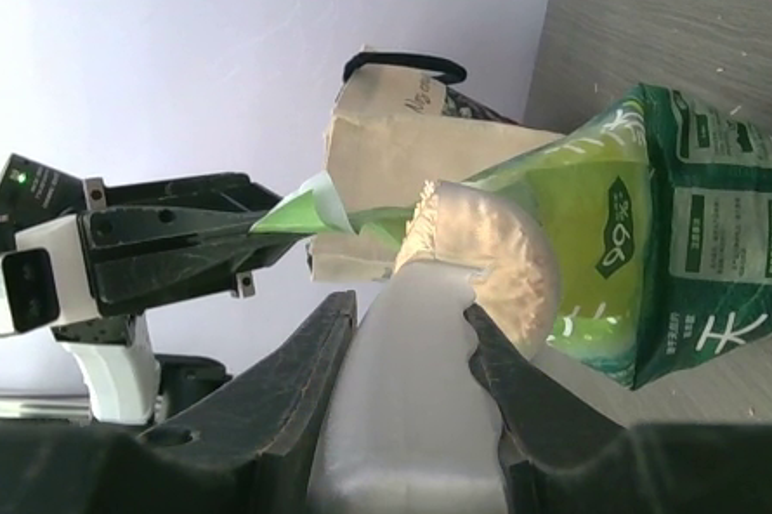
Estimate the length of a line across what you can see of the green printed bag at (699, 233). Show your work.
Actual size: about 14.2 cm
Opposite edges: (628, 94), (754, 339)
Apparent size = sqrt((754 - 628)^2 + (339 - 94)^2) = 276 px
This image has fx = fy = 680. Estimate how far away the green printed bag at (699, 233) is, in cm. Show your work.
Depth = focal length * actual size / apparent size = 680 * 14.2 / 276 = 35.0 cm
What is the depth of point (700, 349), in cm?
35.2
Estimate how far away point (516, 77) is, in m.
0.937
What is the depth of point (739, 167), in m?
0.339
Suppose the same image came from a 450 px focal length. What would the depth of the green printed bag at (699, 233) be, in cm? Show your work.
Depth = focal length * actual size / apparent size = 450 * 14.2 / 276 = 23.2 cm
